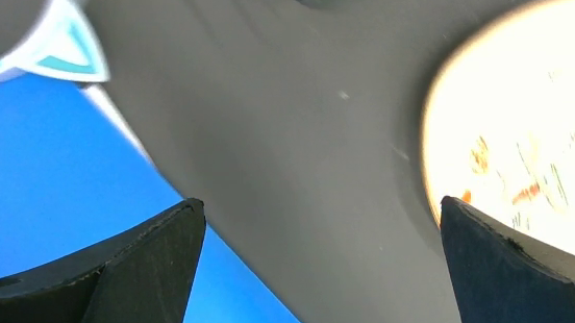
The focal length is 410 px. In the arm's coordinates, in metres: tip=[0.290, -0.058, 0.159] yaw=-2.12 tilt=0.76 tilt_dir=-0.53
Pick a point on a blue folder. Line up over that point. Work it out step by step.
Blue folder: pixel (56, 163)
Spot straight below the gripper: (327, 161)
Gap right in the picture ≈ -0.192 m
Gap up in the picture ≈ 0.001 m
Picture right, in the arm's axes = (cos(yaw), sin(yaw)) = (cos(-2.12), sin(-2.12)) = (-0.522, -0.853)
Picture up, in the arm's axes = (-sin(yaw), cos(yaw)) = (0.853, -0.522)
Move = gap right × picture right + gap up × picture up = -0.192 × (-0.522, -0.853) + 0.001 × (0.853, -0.522) = (0.101, 0.163) m
Target = tip + move = (0.290, -0.058) + (0.101, 0.163) = (0.391, 0.105) m
Length of the move = √(0.101² + 0.163²) = 0.192 m
Already lined up (within 0.02 m)? 0.192 ≥ 0.02, so no
